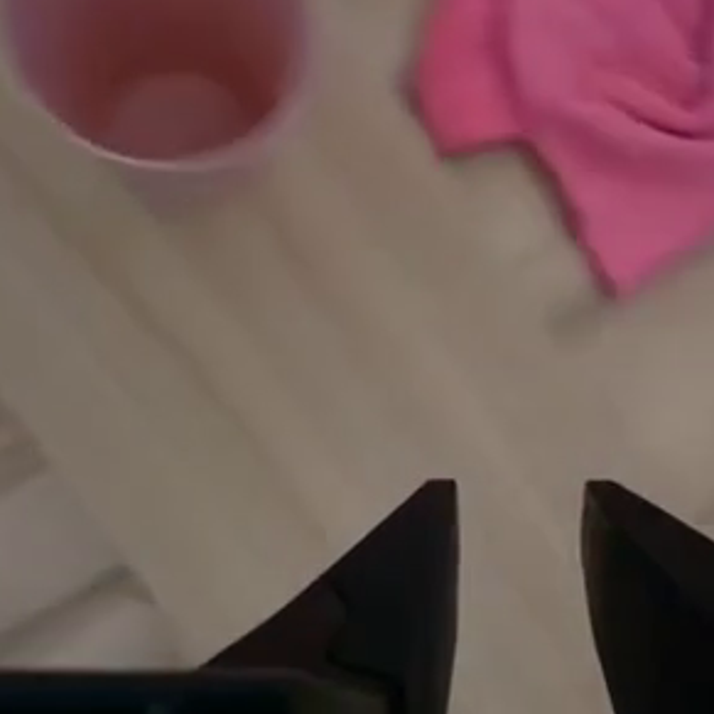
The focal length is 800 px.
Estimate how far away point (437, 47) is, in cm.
36.7
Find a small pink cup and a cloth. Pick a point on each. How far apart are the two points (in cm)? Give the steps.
Small pink cup: pixel (158, 35), depth ≈ 27.6 cm
Cloth: pixel (631, 55), depth ≈ 39.3 cm
Offset in the image plane ≈ 19.7 cm
Depth offset = 39.3 - 27.6 = 11.7 cm
Distance = sqrt(offset in the image plane^2 + depth offset^2) = sqrt(19.7^2 + 11.7^2) = 22.9 cm
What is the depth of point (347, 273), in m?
0.327
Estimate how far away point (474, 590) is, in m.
0.340
